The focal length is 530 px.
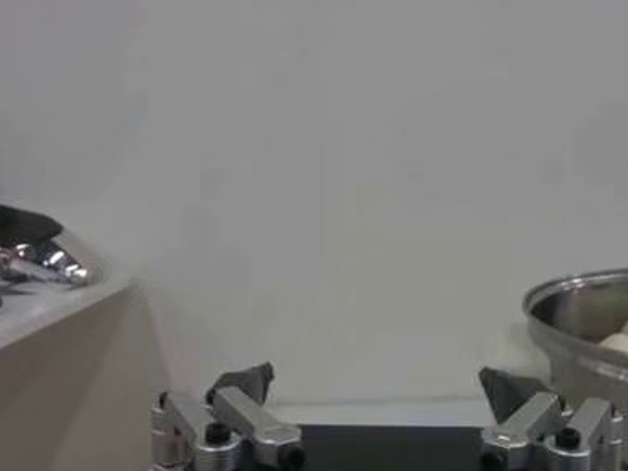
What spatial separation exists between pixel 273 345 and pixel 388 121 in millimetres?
357

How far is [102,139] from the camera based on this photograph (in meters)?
0.781

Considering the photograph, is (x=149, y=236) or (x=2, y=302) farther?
(x=149, y=236)

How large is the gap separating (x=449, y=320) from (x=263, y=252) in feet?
0.912

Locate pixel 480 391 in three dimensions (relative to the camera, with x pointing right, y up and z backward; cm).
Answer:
(23.7, -22.1, -73.3)

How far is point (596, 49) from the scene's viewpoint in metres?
0.651

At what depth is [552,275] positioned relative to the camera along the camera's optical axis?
0.699 meters

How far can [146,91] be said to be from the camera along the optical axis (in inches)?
29.92

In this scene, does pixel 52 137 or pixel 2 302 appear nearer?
pixel 2 302

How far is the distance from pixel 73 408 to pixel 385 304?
51.1cm

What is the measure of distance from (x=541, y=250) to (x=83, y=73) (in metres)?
0.681

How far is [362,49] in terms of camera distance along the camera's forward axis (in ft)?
2.303

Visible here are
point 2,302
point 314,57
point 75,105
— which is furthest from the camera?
point 75,105

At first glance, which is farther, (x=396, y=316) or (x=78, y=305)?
(x=396, y=316)

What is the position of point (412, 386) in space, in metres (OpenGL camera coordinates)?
(0.142, -0.216, -0.748)

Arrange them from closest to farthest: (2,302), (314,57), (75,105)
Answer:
(2,302) → (314,57) → (75,105)

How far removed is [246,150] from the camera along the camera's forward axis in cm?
74.6

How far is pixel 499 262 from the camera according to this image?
27.84 inches

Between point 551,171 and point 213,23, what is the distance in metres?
0.493

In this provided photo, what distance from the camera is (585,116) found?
664 mm

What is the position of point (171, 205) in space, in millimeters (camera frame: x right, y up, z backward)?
(-200, 42, -775)

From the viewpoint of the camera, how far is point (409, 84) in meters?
0.698

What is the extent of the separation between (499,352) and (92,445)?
2.088 ft
